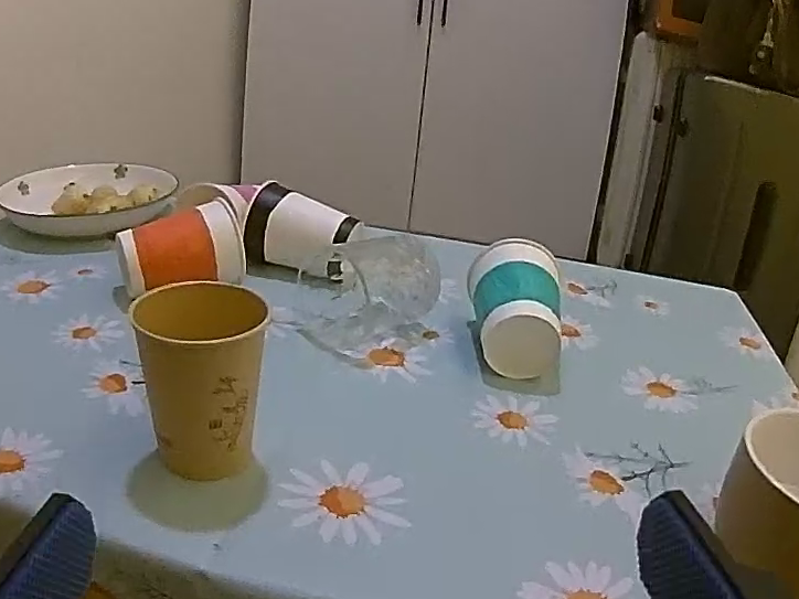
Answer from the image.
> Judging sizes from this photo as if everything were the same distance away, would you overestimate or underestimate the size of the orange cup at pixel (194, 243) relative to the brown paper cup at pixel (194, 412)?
underestimate
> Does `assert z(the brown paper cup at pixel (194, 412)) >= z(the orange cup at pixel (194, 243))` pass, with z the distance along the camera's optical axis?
no
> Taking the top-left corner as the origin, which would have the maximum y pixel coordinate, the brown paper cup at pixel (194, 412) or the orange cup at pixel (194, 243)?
the brown paper cup
